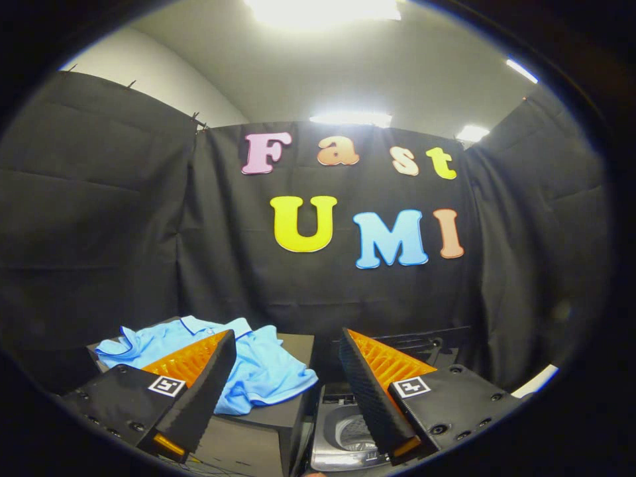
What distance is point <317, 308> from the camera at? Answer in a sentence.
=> The distance between the lens and point <317, 308> is 98.7 centimetres.
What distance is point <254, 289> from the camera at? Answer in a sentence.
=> The distance between the lens and point <254, 289> is 99.7 centimetres.
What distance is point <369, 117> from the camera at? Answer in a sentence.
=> The distance between the lens and point <369, 117> is 252.9 centimetres.
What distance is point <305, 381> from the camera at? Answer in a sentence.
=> The distance between the lens and point <305, 381> is 23.4 centimetres.
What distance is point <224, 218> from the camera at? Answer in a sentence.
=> The distance between the lens and point <224, 218> is 103.9 centimetres.
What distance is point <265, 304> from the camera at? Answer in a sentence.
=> The distance between the lens and point <265, 304> is 98.7 centimetres.
